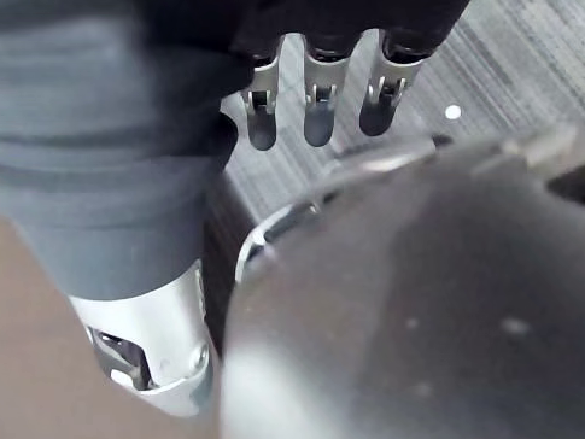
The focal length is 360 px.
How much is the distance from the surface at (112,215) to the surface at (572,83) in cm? Approx. 69.8 cm.
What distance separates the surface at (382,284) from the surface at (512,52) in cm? Approx. 66.2 cm.
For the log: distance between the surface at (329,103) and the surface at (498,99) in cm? Approx. 54.0 cm.
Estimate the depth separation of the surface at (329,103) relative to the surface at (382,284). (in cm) Approx. 8.5 cm.
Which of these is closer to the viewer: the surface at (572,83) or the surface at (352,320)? The surface at (352,320).
